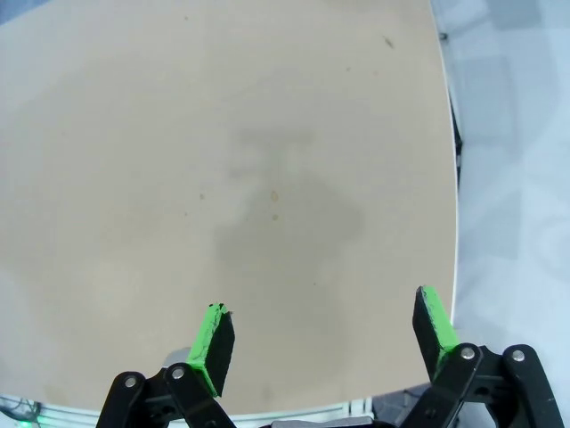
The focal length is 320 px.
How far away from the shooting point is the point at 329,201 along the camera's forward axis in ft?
1.119

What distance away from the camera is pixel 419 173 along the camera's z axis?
1.110 ft

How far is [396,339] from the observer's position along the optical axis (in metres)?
0.361

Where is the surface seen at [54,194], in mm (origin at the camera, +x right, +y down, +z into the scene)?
(-280, -36, 335)

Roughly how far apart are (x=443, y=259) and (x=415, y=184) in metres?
0.096

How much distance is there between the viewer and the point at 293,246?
13.63 inches

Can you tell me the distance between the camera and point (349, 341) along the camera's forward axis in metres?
0.360

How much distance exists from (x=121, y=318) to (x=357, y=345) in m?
0.286

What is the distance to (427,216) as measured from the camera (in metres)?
0.345

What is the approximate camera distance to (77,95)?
1.060 feet

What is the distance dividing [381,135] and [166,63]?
0.833 ft

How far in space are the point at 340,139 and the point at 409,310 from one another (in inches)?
8.42

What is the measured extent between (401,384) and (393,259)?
0.173m

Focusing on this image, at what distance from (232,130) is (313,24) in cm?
15.4

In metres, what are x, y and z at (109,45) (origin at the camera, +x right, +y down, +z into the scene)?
(-0.209, -0.217, 0.317)

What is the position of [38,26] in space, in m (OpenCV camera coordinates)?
(-0.349, -0.286, 0.307)

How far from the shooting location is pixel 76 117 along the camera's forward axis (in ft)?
1.069

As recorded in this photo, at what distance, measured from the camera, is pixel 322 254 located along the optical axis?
13.69 inches
